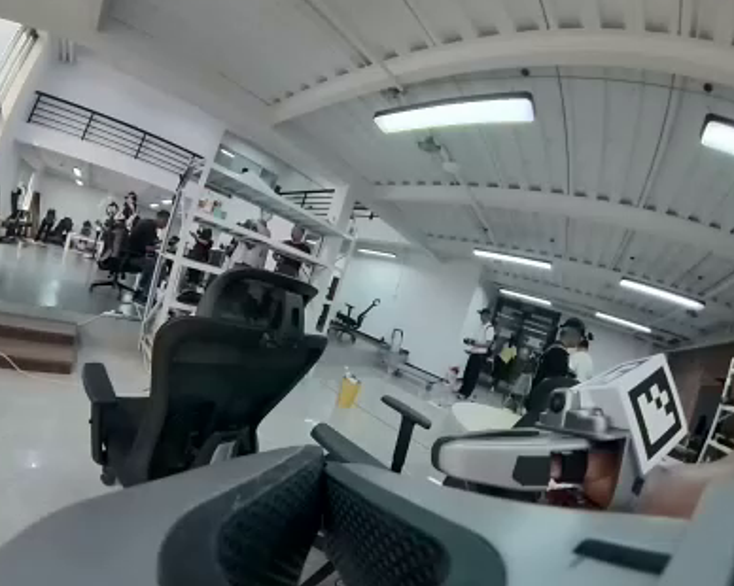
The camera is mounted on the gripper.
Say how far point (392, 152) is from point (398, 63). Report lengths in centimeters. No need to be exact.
roughly 147 centimeters

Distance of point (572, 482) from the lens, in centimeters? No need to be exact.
roughly 16 centimeters

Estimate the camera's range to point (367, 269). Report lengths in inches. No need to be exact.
roughly 258 inches

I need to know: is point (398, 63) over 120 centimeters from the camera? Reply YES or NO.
YES

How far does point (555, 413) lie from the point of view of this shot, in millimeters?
roughly 223 millimeters

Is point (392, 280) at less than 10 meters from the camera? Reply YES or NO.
YES

